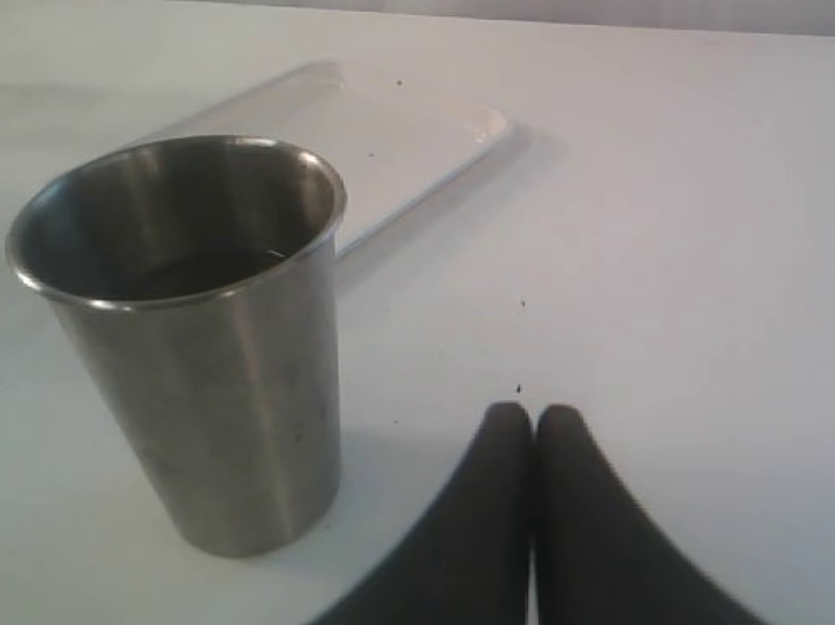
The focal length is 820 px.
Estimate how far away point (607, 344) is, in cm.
38.1
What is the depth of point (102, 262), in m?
0.26
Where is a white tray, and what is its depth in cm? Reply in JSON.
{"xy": [350, 154], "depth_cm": 53.3}
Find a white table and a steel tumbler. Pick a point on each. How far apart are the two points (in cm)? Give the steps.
White table: pixel (792, 237), depth ≈ 45.5 cm
Steel tumbler: pixel (192, 354), depth ≈ 22.0 cm
Gap in the image plane ≈ 24.0 cm
Depth gap = 45.5 − 22.0 = 23.5 cm
Straight-line distance = √(gap in the image plane² + depth gap²) = √(24.0² + 23.5²) = 33.6 cm
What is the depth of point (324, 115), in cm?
57.9
